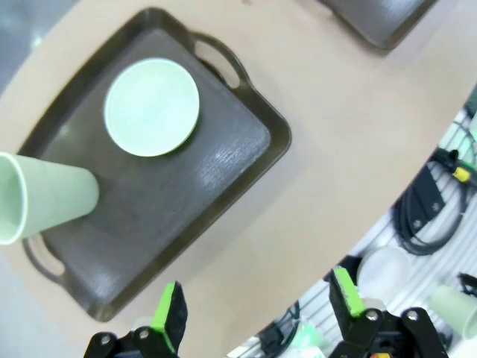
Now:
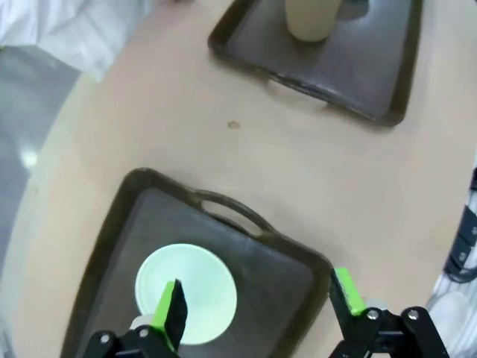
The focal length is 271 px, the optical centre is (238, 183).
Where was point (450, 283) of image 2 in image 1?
[399, 246]
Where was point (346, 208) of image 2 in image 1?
[320, 96]
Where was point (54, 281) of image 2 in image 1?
[32, 96]
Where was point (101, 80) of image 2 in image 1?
out of view
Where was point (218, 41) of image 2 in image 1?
out of view
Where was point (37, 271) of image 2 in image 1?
[21, 86]
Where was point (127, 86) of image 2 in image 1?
out of view
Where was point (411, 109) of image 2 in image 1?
[405, 51]
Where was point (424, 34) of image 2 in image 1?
[439, 10]
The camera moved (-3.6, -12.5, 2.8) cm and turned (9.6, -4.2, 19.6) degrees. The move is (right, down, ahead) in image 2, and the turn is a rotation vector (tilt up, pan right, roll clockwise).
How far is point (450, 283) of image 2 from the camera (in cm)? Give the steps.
In image 1: (399, 246)
Lens distortion: too large to triangulate
Estimated depth: about 40.9 cm
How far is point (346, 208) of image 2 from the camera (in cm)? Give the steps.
In image 1: (320, 96)
Lens distortion: too large to triangulate
Estimated depth: about 32.0 cm
